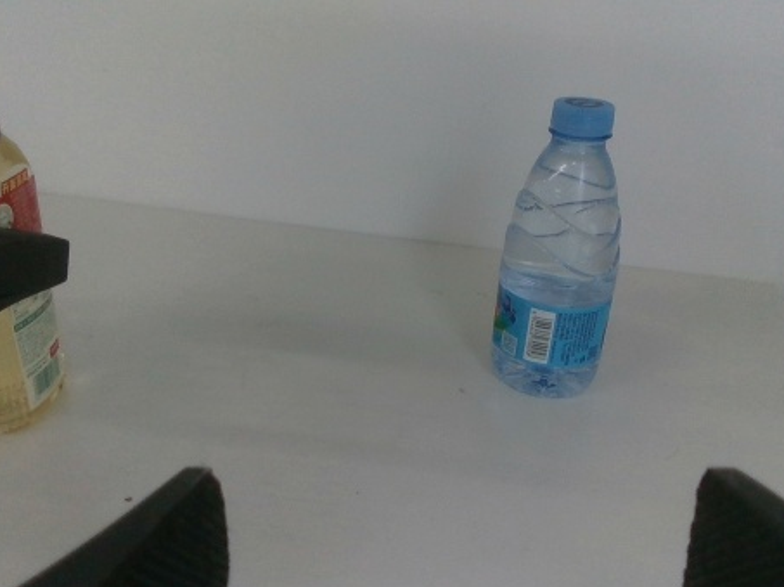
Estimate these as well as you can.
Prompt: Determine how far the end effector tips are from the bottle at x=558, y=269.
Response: Approx. 318 mm

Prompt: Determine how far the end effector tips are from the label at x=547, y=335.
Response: Approx. 330 mm

